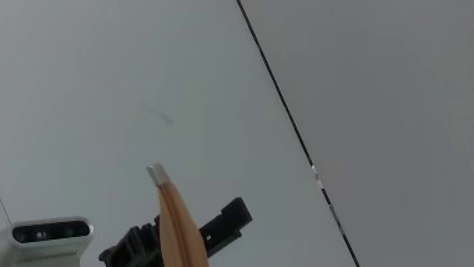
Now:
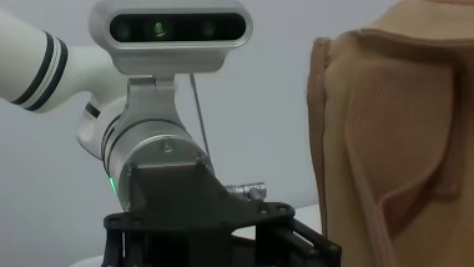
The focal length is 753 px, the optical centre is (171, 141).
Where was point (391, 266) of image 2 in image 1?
out of view
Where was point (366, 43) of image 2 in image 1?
out of view
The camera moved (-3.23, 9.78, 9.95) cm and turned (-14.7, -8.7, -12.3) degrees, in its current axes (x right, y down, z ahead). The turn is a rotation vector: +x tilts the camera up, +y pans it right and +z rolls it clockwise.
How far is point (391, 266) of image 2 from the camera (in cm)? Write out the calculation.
In image 1: out of view, so can't triangulate
Depth ~ 33.3 cm
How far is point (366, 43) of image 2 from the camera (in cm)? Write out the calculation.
In image 1: out of view, so can't triangulate
Depth ~ 36.9 cm
